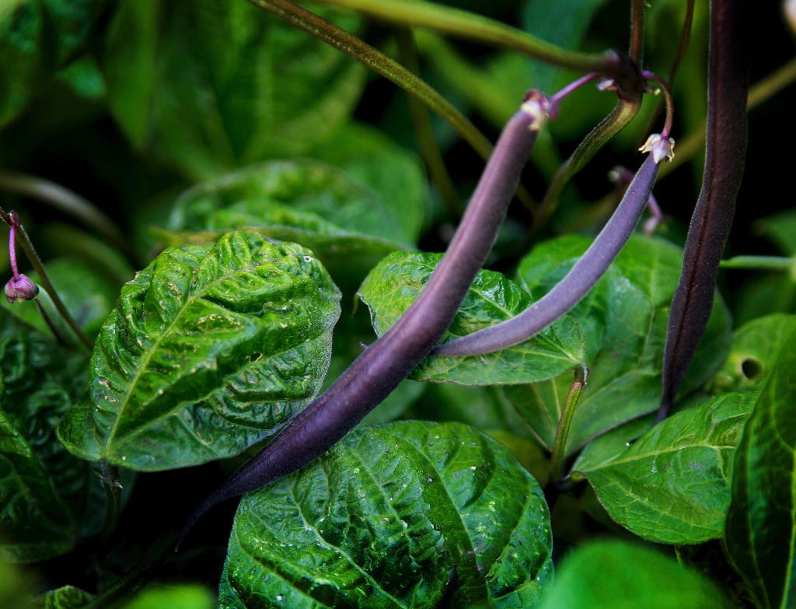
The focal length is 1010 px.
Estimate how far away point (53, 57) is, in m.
0.339
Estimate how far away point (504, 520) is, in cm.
25.3
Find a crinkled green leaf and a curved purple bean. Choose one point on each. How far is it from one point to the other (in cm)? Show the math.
Crinkled green leaf: at (206, 354), depth ≈ 24.1 cm
Curved purple bean: at (403, 330), depth ≈ 23.6 cm
Difference in the image plane ≈ 4.8 cm
Depth difference = 24.1 - 23.6 = 0.5 cm
Straight-line distance = sqrt(difference in the image plane^2 + depth difference^2) = sqrt(4.8^2 + 0.5^2) = 4.8 cm
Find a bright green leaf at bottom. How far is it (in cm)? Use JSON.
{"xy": [629, 580], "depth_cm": 20.6}
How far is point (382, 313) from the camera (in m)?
0.254
